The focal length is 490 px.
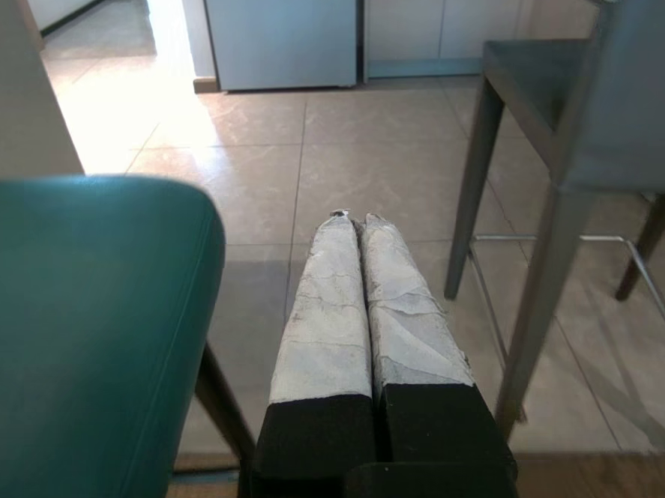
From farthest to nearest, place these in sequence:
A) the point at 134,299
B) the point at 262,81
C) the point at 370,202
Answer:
1. the point at 262,81
2. the point at 370,202
3. the point at 134,299

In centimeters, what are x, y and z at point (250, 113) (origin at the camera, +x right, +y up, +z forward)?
(-36.4, 59.9, 214.1)

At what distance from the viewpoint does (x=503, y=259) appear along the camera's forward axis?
132.7cm

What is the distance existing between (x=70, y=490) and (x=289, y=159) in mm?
1658

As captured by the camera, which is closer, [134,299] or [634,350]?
[134,299]

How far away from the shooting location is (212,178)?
1704 mm

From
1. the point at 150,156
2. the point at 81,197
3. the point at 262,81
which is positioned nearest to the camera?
the point at 81,197

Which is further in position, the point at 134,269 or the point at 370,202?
the point at 370,202

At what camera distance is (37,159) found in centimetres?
105.0

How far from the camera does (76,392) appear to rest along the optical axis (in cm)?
23.7

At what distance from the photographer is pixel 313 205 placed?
155.6cm

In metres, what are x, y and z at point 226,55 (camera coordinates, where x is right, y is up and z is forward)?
(-0.494, 0.893, 2.232)

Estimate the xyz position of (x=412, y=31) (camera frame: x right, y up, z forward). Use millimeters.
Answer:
(367, 1009, 2274)

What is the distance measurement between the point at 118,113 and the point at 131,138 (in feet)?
1.01

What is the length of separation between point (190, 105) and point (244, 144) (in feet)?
1.66

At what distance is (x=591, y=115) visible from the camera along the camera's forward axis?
19.24 inches

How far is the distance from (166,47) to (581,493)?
296.2 cm

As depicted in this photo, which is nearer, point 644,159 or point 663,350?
point 644,159

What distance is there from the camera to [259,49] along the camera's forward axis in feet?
7.26

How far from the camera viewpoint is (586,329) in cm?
112.2

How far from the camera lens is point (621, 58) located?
45.3 cm

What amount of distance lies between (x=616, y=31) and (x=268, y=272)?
1.00 meters

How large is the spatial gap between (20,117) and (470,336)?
3.555 ft
